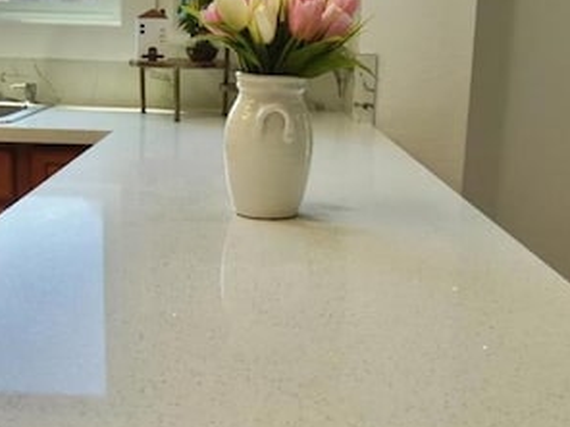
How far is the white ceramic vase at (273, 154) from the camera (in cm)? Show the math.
Edge pixels: (273, 75), (259, 220)
True size ≈ 20.6 cm
Size in pixels = √((273 - 259)² + (220 - 75)²) = 146 px
Focal length ≈ 780 px
Distance = focal length · true size / size in pixels = 780 · 20.6 / 146 = 110.1 cm
